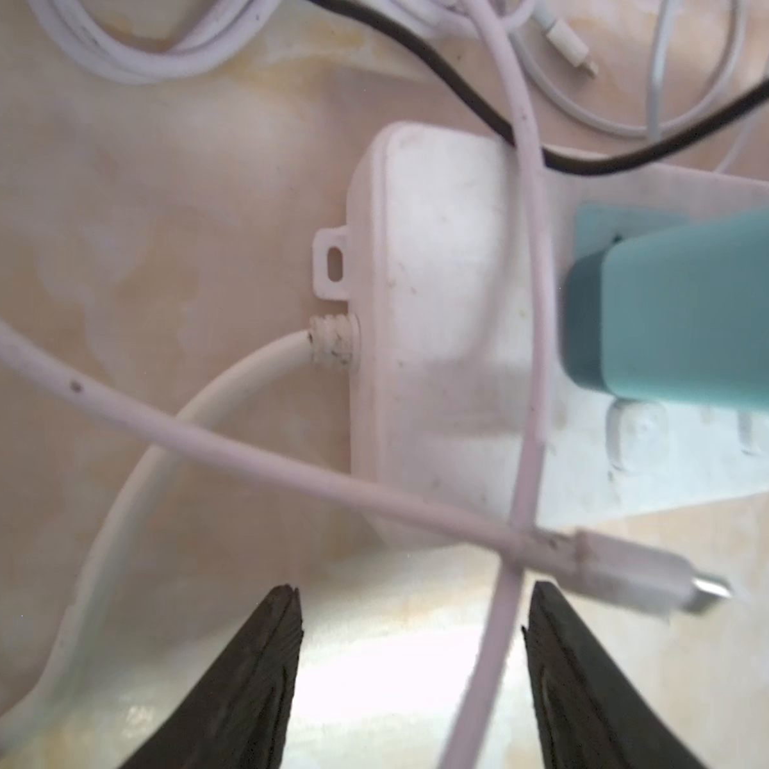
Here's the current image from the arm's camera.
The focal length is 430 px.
| fingertips to the power strip at column 439, row 298 along approach axis | 0.8 in. |
| lateral correction for the power strip at column 439, row 298 | Right by 0.3 in. |
